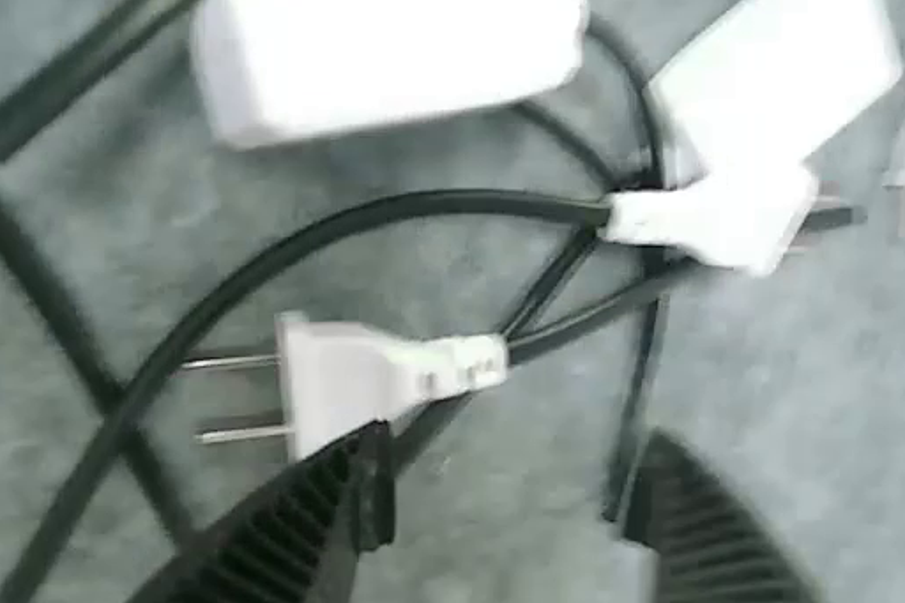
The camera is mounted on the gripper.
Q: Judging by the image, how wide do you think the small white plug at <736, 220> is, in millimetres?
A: 19 millimetres
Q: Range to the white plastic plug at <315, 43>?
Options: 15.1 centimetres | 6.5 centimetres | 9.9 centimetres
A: 9.9 centimetres
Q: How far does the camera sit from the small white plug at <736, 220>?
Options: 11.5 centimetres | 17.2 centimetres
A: 17.2 centimetres
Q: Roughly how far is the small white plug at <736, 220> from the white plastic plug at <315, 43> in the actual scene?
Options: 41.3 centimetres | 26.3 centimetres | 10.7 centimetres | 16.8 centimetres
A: 10.7 centimetres
